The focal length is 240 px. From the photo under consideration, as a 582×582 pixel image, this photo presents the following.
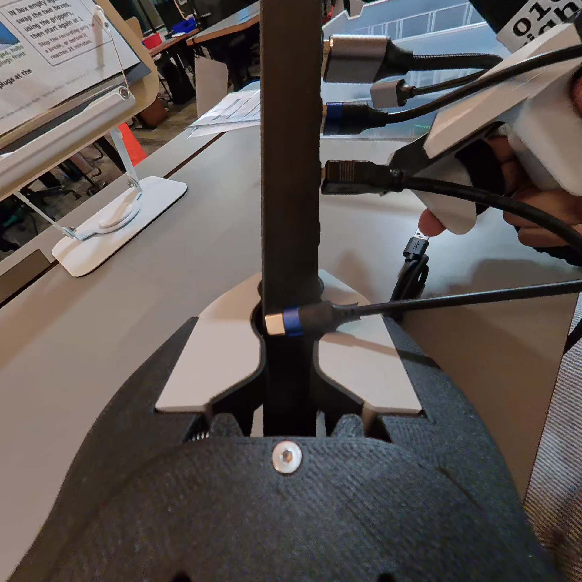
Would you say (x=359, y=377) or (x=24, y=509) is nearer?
(x=359, y=377)

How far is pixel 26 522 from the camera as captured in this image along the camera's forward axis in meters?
0.178

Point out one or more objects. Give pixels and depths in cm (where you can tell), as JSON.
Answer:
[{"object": "upright hub", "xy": [289, 157], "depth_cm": 8.2}, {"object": "coiled black cable", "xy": [412, 271]}, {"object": "tilted document stand", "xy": [119, 226], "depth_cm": 39.8}]

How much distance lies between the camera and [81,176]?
313.0 cm

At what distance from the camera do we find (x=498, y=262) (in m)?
0.192

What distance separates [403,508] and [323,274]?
91 mm

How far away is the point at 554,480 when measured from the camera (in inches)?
7.08

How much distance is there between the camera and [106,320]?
284 mm

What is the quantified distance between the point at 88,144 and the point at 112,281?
17.0cm

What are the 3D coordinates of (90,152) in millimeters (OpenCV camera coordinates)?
(-3095, -2142, 3764)

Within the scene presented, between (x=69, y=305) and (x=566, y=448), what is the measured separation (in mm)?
530

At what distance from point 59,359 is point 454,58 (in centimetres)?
40.1

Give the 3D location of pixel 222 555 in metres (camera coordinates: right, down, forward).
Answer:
(-0.011, 0.042, 0.038)

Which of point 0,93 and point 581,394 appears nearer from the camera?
point 581,394

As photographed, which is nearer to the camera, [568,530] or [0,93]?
[568,530]

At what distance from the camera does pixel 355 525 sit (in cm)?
4.1

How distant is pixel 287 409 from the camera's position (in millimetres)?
95

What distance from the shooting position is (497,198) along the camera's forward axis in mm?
104
